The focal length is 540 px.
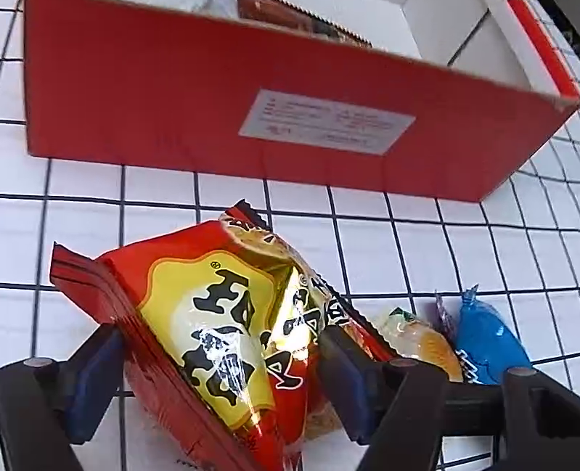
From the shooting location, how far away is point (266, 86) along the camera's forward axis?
22.7cm

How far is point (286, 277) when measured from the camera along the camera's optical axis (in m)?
0.156

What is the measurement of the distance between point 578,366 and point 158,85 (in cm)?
31.0

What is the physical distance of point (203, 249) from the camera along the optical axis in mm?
158

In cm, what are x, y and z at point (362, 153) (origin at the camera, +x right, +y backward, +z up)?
(3.9, -28.4, 4.3)

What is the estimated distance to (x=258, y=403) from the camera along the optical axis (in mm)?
132

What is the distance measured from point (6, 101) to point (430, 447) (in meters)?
0.278

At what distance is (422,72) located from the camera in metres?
0.227

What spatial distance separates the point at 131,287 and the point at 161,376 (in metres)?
0.026

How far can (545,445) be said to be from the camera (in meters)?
0.071

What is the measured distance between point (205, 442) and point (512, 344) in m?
0.170

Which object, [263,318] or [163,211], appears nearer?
[263,318]

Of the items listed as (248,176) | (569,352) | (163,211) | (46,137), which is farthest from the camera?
(569,352)

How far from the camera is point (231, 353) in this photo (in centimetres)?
13.7

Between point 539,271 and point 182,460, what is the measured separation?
26.5 cm

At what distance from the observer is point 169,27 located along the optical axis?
19.0 centimetres

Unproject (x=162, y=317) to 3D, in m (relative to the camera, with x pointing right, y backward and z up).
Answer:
(-0.033, -0.139, -0.022)

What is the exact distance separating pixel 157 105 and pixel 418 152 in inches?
5.55

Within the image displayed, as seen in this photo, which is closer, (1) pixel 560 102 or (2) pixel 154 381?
(2) pixel 154 381

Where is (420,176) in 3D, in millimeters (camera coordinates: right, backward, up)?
(77, -313, 34)

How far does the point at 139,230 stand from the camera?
258 mm

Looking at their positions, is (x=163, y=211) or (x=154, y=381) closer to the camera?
(x=154, y=381)

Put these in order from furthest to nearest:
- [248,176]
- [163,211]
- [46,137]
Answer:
[248,176], [163,211], [46,137]
